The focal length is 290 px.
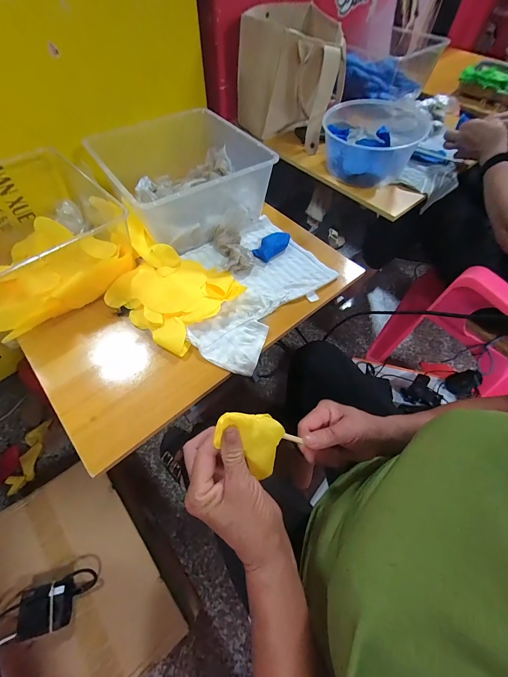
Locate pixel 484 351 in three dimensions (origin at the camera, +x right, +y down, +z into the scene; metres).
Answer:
(0.580, 0.034, 0.733)

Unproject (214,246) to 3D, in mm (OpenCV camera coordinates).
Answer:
(-85, -199, 631)

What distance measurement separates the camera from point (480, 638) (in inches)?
5.70

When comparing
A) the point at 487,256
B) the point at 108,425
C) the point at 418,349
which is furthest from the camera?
the point at 418,349

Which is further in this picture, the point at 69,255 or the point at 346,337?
the point at 346,337

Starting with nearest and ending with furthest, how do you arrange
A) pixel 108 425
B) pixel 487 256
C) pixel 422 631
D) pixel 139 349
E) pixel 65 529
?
pixel 422 631 < pixel 108 425 < pixel 139 349 < pixel 65 529 < pixel 487 256

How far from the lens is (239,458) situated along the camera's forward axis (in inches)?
10.37

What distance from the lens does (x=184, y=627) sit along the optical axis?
552 millimetres

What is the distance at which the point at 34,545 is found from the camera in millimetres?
610

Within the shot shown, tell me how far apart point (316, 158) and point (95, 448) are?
0.808 metres

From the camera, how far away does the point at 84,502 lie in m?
0.648

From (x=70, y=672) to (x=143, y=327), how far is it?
0.619m

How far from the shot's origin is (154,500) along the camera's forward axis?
0.801 m

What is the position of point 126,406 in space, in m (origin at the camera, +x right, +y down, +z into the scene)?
(-0.196, 0.105, 0.448)

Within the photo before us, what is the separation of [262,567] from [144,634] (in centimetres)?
51.5

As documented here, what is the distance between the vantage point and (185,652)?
65.1cm

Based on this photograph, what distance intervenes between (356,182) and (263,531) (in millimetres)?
724

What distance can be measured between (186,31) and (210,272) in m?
0.583

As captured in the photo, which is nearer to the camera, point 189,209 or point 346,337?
point 189,209

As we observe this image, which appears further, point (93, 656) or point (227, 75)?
point (227, 75)

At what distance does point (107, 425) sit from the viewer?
428 mm

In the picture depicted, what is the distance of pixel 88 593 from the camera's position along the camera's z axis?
57.0 centimetres

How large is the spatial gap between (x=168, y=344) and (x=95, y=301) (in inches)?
7.08
